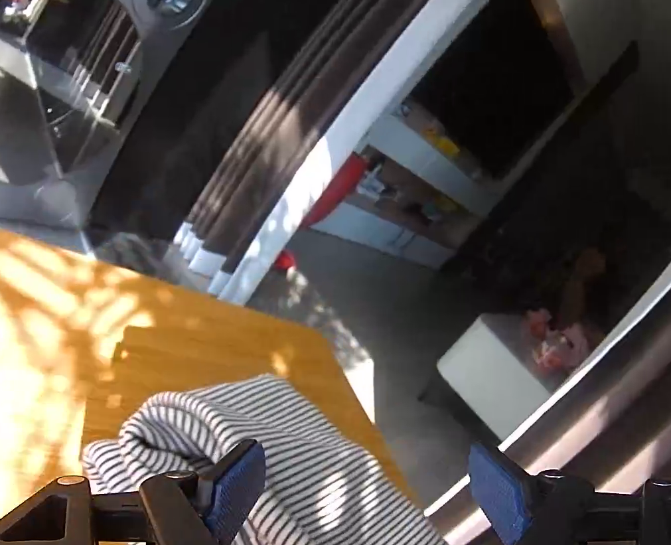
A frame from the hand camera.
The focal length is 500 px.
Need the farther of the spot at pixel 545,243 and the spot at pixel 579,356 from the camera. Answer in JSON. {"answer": "spot at pixel 545,243"}
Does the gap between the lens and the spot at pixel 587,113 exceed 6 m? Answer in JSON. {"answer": false}
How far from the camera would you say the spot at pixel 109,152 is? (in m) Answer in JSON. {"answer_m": 1.21}
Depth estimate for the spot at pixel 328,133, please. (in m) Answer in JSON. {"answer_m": 1.30}
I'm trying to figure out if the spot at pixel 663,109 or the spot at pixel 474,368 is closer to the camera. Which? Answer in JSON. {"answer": "spot at pixel 474,368"}
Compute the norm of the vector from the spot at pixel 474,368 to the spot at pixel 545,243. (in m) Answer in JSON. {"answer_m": 2.68}
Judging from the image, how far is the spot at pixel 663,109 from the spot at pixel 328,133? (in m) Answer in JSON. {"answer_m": 3.64}
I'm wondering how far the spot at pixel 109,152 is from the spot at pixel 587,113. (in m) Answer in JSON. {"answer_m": 3.83}
